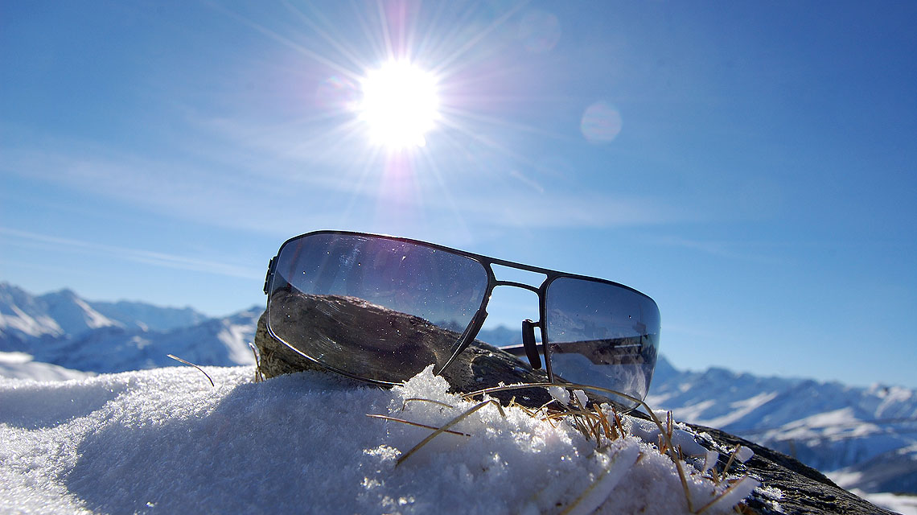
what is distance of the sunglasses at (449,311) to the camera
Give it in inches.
7.5in.
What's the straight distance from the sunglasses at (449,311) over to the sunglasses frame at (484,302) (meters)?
0.014m.
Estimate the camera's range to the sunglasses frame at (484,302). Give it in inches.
7.8in.
